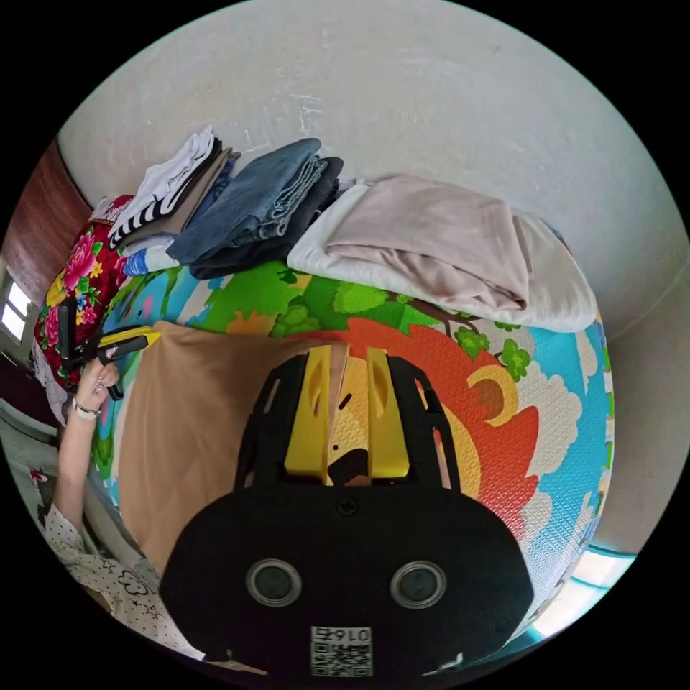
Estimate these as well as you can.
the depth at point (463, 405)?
around 0.246 meters
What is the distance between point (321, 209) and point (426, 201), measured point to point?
around 0.260 meters
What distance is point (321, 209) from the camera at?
around 0.436 meters
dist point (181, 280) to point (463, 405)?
around 0.782 meters
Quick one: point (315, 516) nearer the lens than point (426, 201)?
yes
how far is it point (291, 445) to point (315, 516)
around 0.028 meters
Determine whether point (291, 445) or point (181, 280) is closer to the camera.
point (291, 445)
